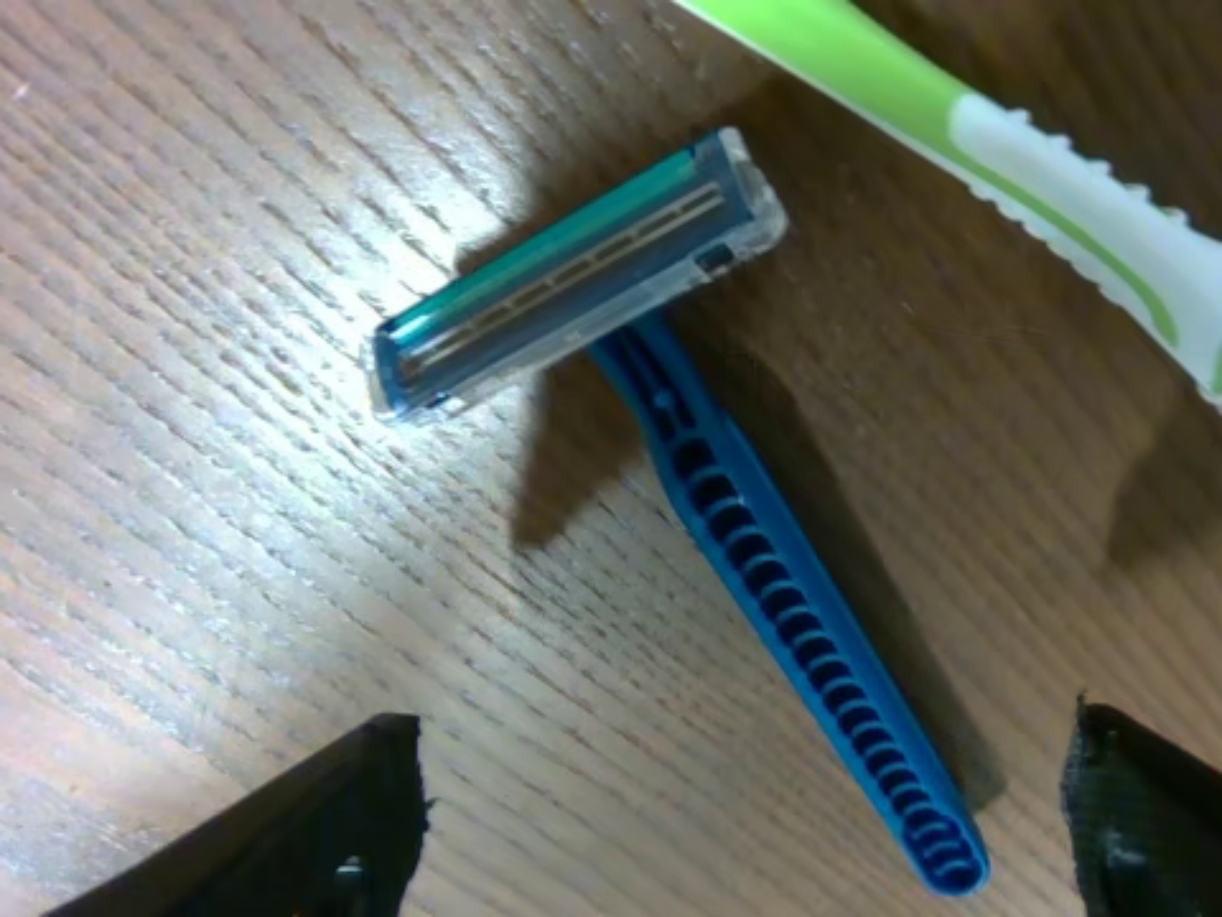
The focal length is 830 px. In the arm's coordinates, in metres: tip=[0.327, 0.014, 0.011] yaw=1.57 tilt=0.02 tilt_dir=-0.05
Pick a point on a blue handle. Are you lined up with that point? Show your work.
Blue handle: at (729, 505)
Spot straight below the gripper: (719, 623)
Offset right in the picture: about 0.001 m
Offset up in the picture: about 0.024 m
Picture right, in the arm's axes = (cos(yaw), sin(yaw)) = (cos(1.57), sin(1.57)) = (0.001, 1.000)
Picture up, in the arm's axes = (-sin(yaw), cos(yaw)) = (-1.000, 0.001)
Move = offset right * picture right + offset up * picture up = 0.001 * (0.001, 1.000) + 0.024 * (-1.000, 0.001) = (-0.024, 0.001) m
Goal = tip + move = (0.327, 0.014) + (-0.024, 0.001) = (0.303, 0.015) m
Distance to move = sqrt((-0.024)^2 + 0.001^2) = 0.024 m
Lined up (within 0.02 m)? 0.024 >= 0.02, so no
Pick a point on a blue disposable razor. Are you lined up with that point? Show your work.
Blue disposable razor: at (571, 294)
Spot straight below the gripper: (719, 623)
Offset right in the picture: about -0.014 m
Offset up in the picture: about 0.051 m
Picture right, in the arm's axes = (cos(yaw), sin(yaw)) = (cos(1.57), sin(1.57)) = (0.001, 1.000)
Picture up, in the arm's axes = (-sin(yaw), cos(yaw)) = (-1.000, 0.001)
Move = offset right * picture right + offset up * picture up = -0.014 * (0.001, 1.000) + 0.051 * (-1.000, 0.001) = (-0.051, -0.014) m
Goal = tip + move = (0.327, 0.014) + (-0.051, -0.014) = (0.276, 0.000) m
Distance to move = sqrt((-0.051)^2 + (-0.014)^2) = 0.053 m
Lined up (within 0.02 m)? 0.053 >= 0.02, so no
